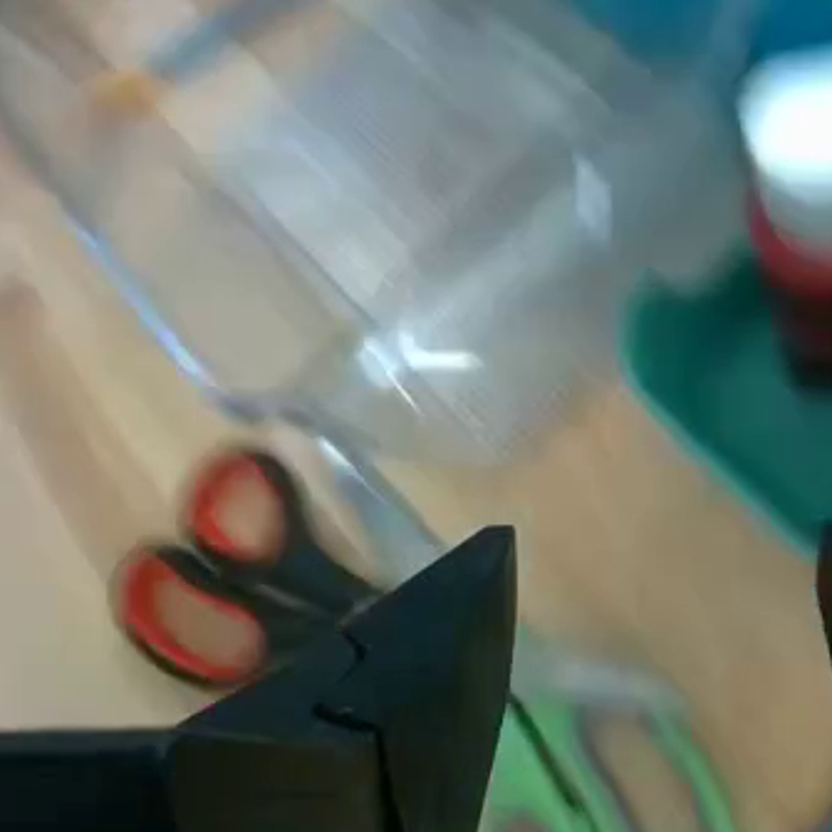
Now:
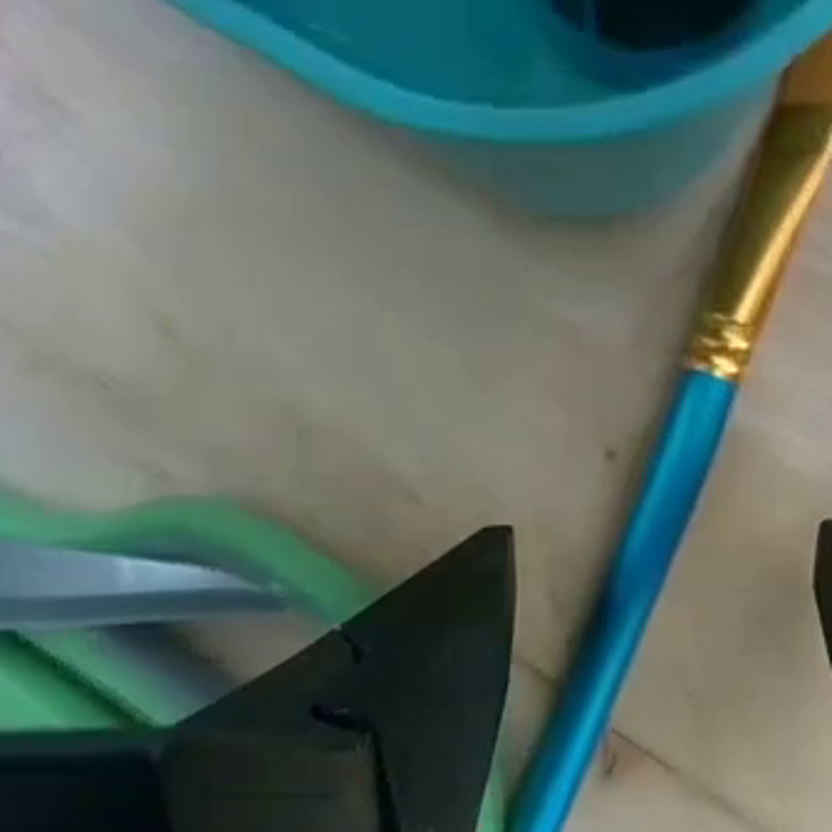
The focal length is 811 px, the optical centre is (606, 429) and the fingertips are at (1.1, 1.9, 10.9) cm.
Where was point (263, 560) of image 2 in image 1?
[648, 709]
